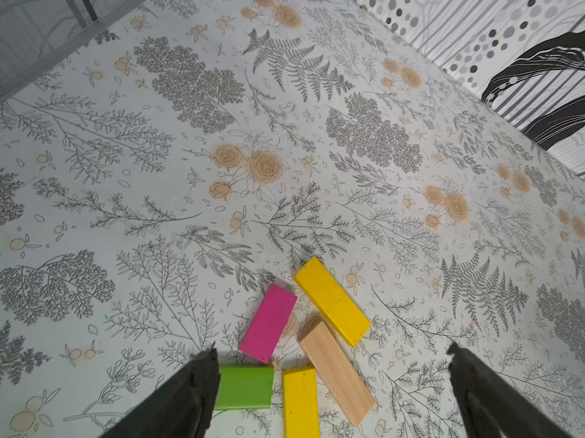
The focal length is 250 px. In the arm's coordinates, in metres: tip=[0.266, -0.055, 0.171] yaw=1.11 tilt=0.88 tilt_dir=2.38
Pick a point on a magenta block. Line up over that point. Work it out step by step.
Magenta block: pixel (268, 322)
Going straight down, the gripper lands at: (272, 335)
Gap right in the picture ≈ -0.005 m
Gap up in the picture ≈ 0.010 m
Picture right, in the arm's axes = (cos(yaw), sin(yaw)) = (cos(1.11), sin(1.11)) = (0.445, 0.896)
Picture up, in the arm's axes = (-sin(yaw), cos(yaw)) = (-0.896, 0.445)
Move = gap right × picture right + gap up × picture up = -0.005 × (0.445, 0.896) + 0.010 × (-0.896, 0.445) = (-0.011, 0.000) m
Target = tip + move = (0.266, -0.055) + (-0.011, 0.000) = (0.255, -0.055) m
Distance to move = √((-0.011)² + 0.000²) = 0.011 m
Lined up already (within 0.02 m)? 0.011 < 0.02, so yes
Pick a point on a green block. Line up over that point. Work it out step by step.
Green block: pixel (244, 387)
Going straight down, the gripper lands at: (272, 335)
Gap right in the picture ≈ -0.021 m
Gap up in the picture ≈ -0.038 m
Picture right, in the arm's axes = (cos(yaw), sin(yaw)) = (cos(1.11), sin(1.11)) = (0.445, 0.896)
Picture up, in the arm's axes = (-sin(yaw), cos(yaw)) = (-0.896, 0.445)
Move = gap right × picture right + gap up × picture up = -0.021 × (0.445, 0.896) + (-0.038) × (-0.896, 0.445) = (0.025, -0.036) m
Target = tip + move = (0.266, -0.055) + (0.025, -0.036) = (0.291, -0.091) m
Distance to move = √(0.025² + (-0.036)²) = 0.044 m
Lined up already (within 0.02 m)? 0.044 ≥ 0.02, so no
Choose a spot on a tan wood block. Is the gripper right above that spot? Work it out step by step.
Tan wood block: pixel (336, 373)
Going straight down, the gripper lands at: (272, 335)
Gap right in the picture ≈ 0.063 m
Gap up in the picture ≈ -0.033 m
Picture right, in the arm's axes = (cos(yaw), sin(yaw)) = (cos(1.11), sin(1.11)) = (0.445, 0.896)
Picture up, in the arm's axes = (-sin(yaw), cos(yaw)) = (-0.896, 0.445)
Move = gap right × picture right + gap up × picture up = 0.063 × (0.445, 0.896) + (-0.033) × (-0.896, 0.445) = (0.058, 0.042) m
Target = tip + move = (0.266, -0.055) + (0.058, 0.042) = (0.324, -0.013) m
Distance to move = √(0.058² + 0.042²) = 0.072 m
Lined up (within 0.02 m)? 0.072 ≥ 0.02, so no
